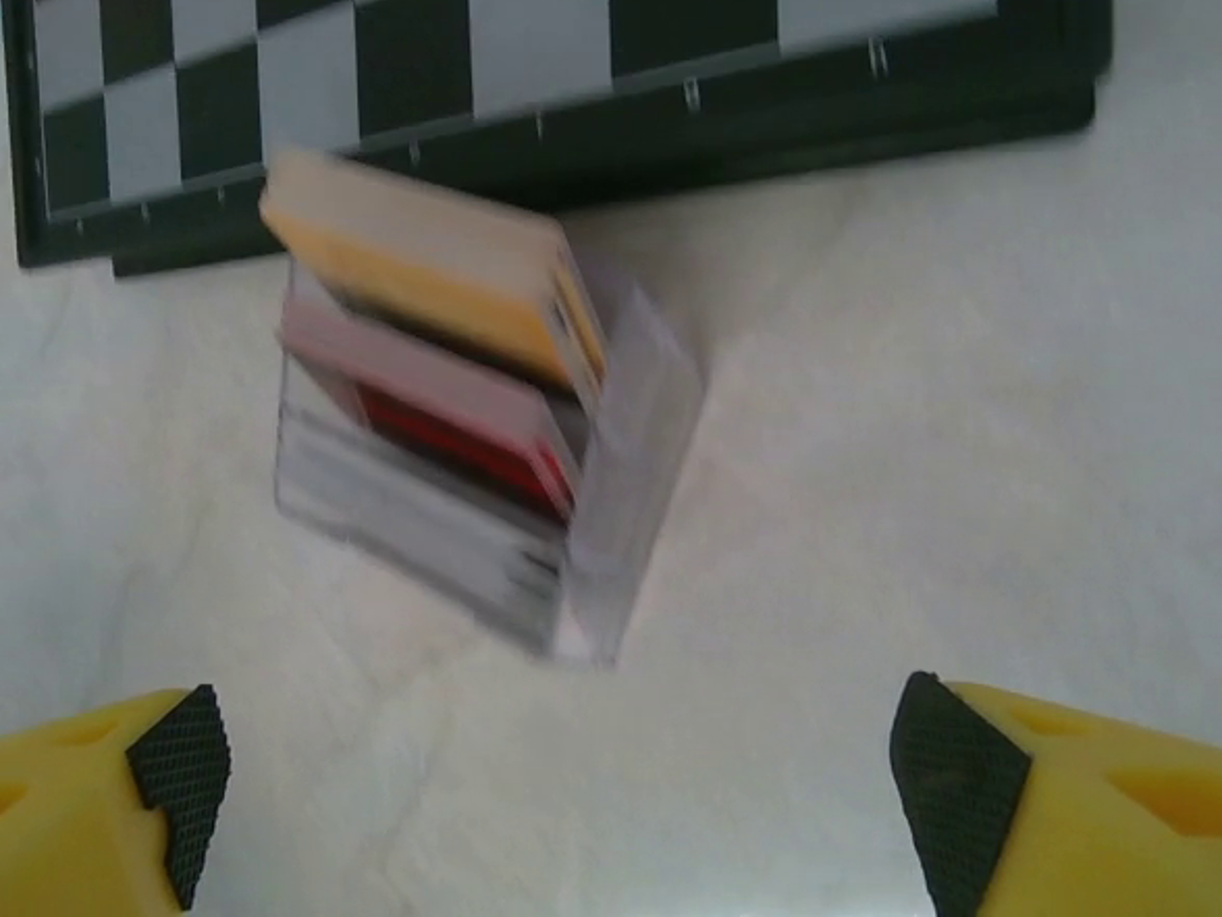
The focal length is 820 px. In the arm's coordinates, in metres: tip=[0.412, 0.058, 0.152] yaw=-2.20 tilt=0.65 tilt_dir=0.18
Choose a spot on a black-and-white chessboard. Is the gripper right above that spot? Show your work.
Black-and-white chessboard: pixel (516, 23)
Going straight down, the gripper lands at: (813, 537)
Error right in the image: about -0.063 m
Error up in the image: about 0.132 m
Image right, in the arm's axes = (cos(yaw), sin(yaw)) = (cos(-2.20), sin(-2.20)) = (-0.589, -0.808)
Image up, in the arm's axes = (-sin(yaw), cos(yaw)) = (0.808, -0.589)
Move = error right * image right + error up * image up = -0.063 * (-0.589, -0.808) + 0.132 * (0.808, -0.589) = (0.144, -0.027) m
New position = tip + move = (0.412, 0.058) + (0.144, -0.027) = (0.556, 0.031) m
Length of the move = sqrt(0.144^2 + (-0.027)^2) = 0.147 m
Lined up (within 0.02 m)? 0.147 >= 0.02, so no
